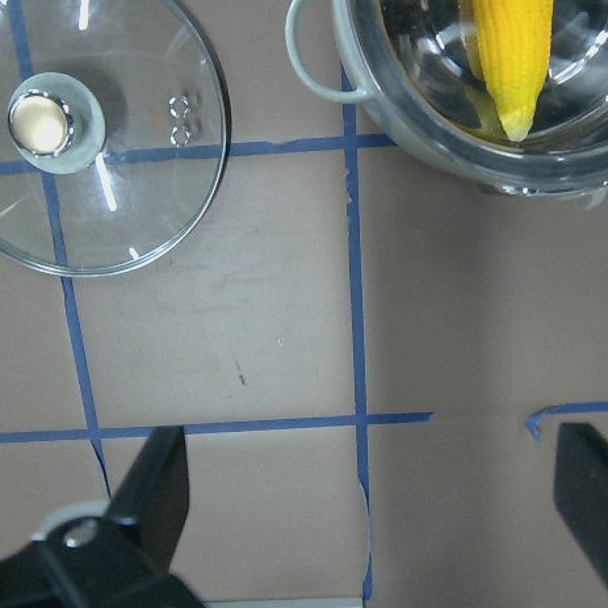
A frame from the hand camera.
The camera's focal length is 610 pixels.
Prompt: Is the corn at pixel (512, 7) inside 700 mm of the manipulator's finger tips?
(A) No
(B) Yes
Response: B

